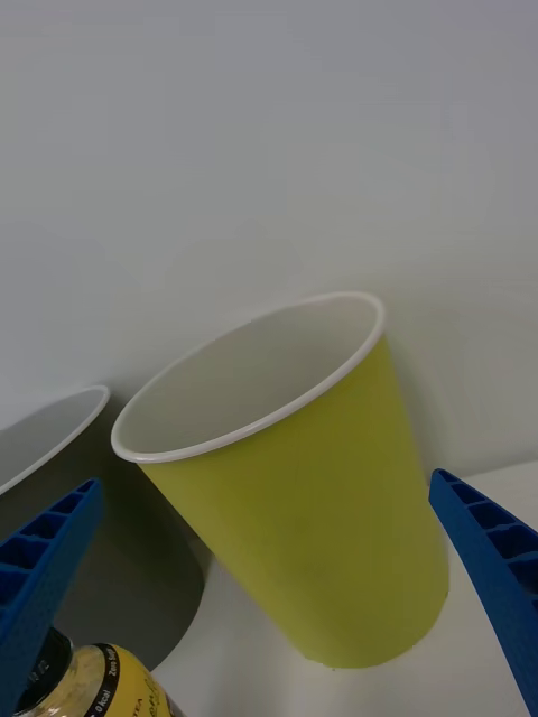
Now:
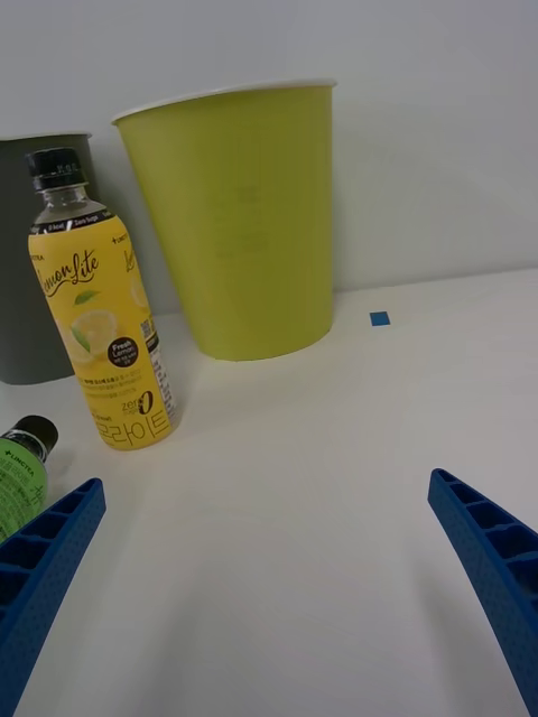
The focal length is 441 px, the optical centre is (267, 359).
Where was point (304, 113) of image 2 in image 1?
[353, 407]
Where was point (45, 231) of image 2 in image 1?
out of view
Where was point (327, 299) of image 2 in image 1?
[438, 558]
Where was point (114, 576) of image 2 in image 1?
out of view
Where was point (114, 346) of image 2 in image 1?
out of view
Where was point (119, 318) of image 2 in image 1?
out of view
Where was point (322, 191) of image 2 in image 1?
[401, 459]
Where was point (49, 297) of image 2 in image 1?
out of view
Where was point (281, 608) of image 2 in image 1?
out of view
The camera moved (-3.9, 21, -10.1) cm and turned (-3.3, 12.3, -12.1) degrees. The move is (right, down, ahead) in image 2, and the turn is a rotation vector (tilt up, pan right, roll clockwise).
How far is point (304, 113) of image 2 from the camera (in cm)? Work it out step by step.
Match in image 1: (353, 407)
Lens distortion: small
Corrected for the turn = (353, 407) rotated by (3.3, -12.3, 12.1) degrees = (249, 388)
Disparity in y = 388 - 113 = 275 px
Pixels from centre = 388 - 359 = 29 px
Depth = (focal length × move down - pixels from centre × move ahead) / disparity = (441 × 21 - 29 × (-10.1)) / 275 = (9261 - (-292.9)) / 275 = 9553.9 / 275 = 34.7 cm
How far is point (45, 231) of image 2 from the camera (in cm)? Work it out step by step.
Match in image 1: out of view, so can't triangulate
Estimated depth ≈ 26.2 cm
